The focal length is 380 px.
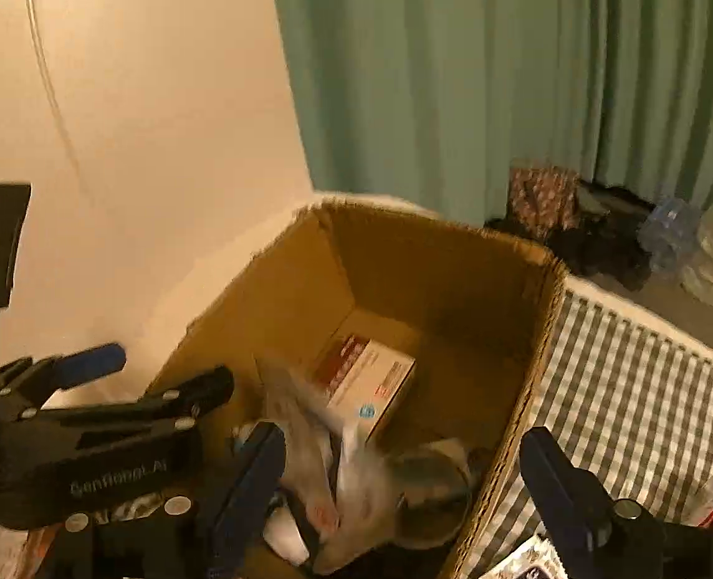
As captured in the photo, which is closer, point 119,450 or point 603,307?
point 119,450

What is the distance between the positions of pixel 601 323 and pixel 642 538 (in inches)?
13.89

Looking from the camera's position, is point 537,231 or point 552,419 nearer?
point 552,419

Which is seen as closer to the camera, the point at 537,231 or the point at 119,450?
the point at 119,450

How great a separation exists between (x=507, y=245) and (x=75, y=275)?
492 millimetres

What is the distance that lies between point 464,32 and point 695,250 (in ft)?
3.659

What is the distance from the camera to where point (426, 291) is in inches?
13.82

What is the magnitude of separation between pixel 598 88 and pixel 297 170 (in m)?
1.596

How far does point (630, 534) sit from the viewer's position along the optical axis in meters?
0.054

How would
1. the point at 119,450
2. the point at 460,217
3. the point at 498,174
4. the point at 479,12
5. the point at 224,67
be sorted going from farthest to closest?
the point at 498,174 > the point at 460,217 > the point at 479,12 > the point at 224,67 > the point at 119,450

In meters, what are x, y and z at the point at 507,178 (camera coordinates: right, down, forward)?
(0.526, -0.407, 1.258)

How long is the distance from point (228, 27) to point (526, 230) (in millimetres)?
1243

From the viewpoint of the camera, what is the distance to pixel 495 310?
31.2 centimetres

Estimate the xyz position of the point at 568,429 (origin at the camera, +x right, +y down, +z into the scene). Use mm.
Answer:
(187, 123, 289)

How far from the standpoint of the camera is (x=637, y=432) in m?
0.263

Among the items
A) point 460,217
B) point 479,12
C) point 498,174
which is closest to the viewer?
point 479,12

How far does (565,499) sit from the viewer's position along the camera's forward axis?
7.1 cm

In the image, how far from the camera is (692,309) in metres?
1.009

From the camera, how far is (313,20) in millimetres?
587

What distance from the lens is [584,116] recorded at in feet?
4.848

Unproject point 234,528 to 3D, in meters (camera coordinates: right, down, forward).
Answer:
(-0.030, 0.054, 0.074)

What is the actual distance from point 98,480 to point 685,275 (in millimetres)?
1631

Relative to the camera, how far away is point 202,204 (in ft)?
1.668
